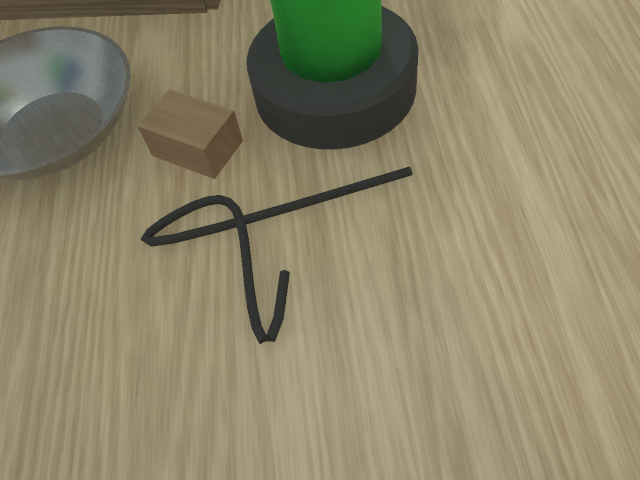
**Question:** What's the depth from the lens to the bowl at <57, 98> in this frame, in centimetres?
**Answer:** 38.8 cm.

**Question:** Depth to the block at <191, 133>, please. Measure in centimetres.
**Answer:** 33.2 cm.

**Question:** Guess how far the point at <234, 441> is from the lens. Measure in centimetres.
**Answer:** 26.4 cm.

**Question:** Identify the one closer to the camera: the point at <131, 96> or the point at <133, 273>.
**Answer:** The point at <133, 273>.

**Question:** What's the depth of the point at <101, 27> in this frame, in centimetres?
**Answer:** 43.0 cm.

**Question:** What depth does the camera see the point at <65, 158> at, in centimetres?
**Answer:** 32.3 cm.

